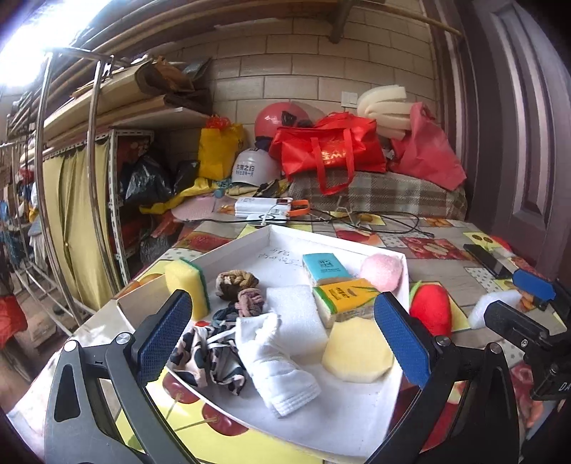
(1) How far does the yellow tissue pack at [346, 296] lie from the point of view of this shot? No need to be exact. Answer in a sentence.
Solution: The distance from the camera to the yellow tissue pack at [346, 296] is 22 cm.
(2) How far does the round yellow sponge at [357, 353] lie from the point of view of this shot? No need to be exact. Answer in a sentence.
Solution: The distance from the camera to the round yellow sponge at [357, 353] is 15 cm.
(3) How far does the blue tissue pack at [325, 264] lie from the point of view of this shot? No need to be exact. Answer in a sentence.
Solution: The distance from the camera to the blue tissue pack at [325, 264] is 29 cm.
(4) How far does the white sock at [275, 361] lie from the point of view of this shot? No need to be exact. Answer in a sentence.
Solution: The distance from the camera to the white sock at [275, 361] is 13 cm.
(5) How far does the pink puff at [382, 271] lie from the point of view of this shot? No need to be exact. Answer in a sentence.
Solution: The distance from the camera to the pink puff at [382, 271] is 26 cm.
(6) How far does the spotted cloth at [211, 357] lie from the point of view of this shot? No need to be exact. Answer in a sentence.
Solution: The distance from the camera to the spotted cloth at [211, 357] is 14 cm.
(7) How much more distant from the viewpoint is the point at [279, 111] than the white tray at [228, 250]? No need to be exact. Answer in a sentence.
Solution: The depth of the point at [279, 111] minus the depth of the white tray at [228, 250] comes out to 46 cm.
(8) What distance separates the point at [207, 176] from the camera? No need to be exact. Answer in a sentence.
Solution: The camera sees the point at [207, 176] at a depth of 87 cm.
